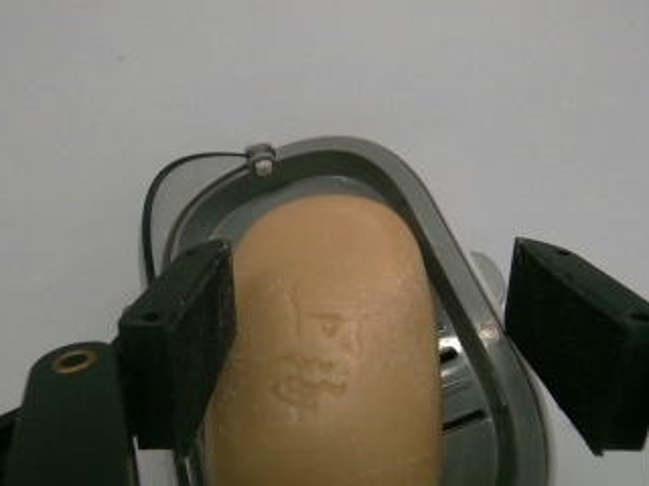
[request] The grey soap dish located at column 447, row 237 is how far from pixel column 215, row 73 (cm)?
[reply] Straight line: 16.9 cm.
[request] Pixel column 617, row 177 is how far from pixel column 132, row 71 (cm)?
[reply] Straight line: 25.0 cm.
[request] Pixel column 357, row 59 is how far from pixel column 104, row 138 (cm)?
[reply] Straight line: 13.9 cm.
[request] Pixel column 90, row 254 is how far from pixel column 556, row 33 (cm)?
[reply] Straight line: 28.9 cm.
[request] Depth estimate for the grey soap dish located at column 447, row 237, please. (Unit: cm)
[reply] The camera is 12.2 cm from the grey soap dish located at column 447, row 237.
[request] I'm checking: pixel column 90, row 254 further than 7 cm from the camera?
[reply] Yes.
